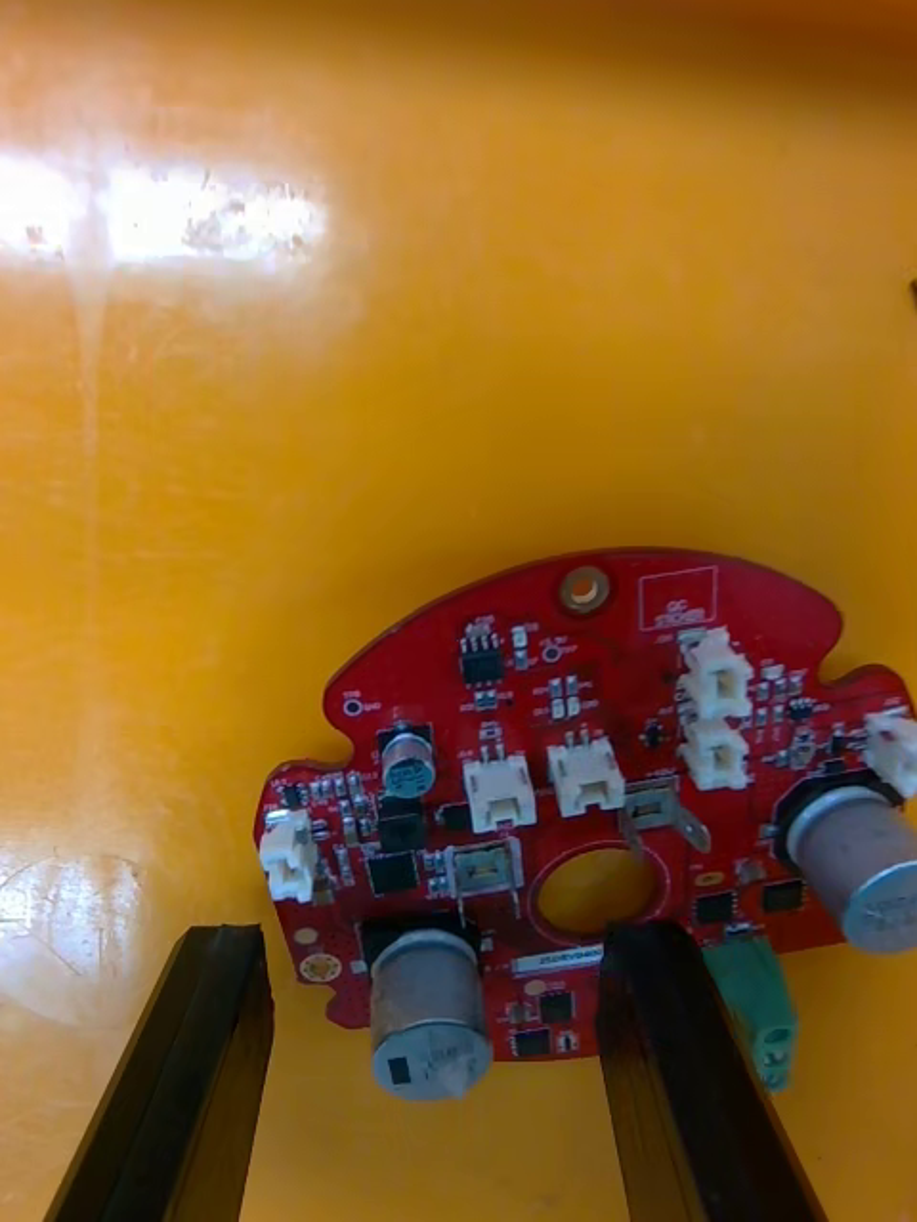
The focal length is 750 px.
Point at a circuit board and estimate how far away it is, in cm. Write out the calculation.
Position in the image: (686, 715)
Edge pixels: (283, 933), (824, 684)
Apparent size = √((824 − 283)² + (933 − 684)²) = 596 px
Actual size ≈ 8.2 cm
Distance from the camera = focal length × actual size / apparent size = 750 × 8.2 / 596 = 10.3 cm
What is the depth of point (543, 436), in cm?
9.7
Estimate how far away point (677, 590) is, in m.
0.092
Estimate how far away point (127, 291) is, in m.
0.088
